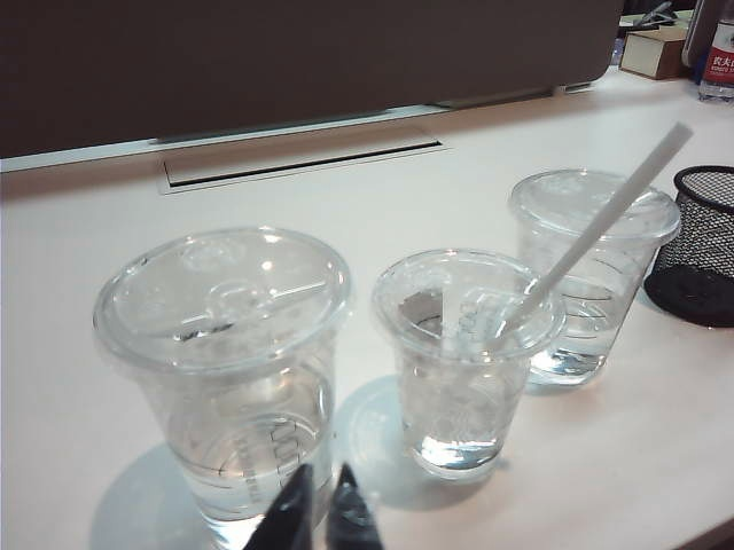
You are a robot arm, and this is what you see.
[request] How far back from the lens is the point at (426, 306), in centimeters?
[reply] 26.0
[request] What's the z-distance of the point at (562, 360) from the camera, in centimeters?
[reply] 34.3
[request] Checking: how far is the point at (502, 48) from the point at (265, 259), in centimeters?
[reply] 76.9
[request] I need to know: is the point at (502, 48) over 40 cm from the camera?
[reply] Yep
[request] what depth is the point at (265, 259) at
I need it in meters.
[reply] 0.219
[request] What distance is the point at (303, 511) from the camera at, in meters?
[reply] 0.084
